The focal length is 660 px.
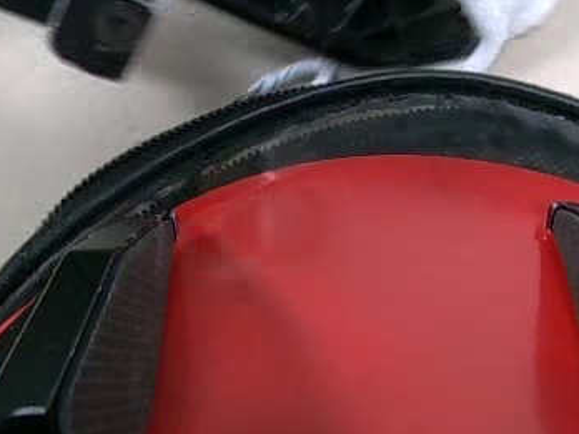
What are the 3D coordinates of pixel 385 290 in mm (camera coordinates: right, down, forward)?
(15, 12, 106)

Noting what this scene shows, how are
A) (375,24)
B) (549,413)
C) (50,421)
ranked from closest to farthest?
(50,421) → (549,413) → (375,24)

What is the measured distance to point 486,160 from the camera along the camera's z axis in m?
0.12

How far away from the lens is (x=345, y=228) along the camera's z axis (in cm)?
11.3

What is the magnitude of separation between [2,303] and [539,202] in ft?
0.31

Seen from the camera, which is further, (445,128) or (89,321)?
(445,128)

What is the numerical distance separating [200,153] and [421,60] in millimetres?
50

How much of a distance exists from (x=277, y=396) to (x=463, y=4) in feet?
0.27

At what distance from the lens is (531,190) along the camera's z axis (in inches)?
4.57

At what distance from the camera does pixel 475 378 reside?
0.318 ft

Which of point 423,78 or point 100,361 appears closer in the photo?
point 100,361

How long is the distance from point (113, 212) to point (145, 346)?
0.114 ft

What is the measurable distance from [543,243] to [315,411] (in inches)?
1.88

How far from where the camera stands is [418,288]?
106mm

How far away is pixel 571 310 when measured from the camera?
10.0 cm

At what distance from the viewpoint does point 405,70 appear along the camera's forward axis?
121 millimetres

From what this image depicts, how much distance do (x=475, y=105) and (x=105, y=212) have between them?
7.0cm

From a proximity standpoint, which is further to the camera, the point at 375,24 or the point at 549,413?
the point at 375,24

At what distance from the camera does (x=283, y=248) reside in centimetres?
11.1

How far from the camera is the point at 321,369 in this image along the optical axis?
0.321ft

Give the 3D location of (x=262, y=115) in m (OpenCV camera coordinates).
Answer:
(-0.005, -0.019, 0.119)

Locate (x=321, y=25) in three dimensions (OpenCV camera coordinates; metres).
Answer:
(0.006, -0.038, 0.127)

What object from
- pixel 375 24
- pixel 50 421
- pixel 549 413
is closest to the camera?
pixel 50 421
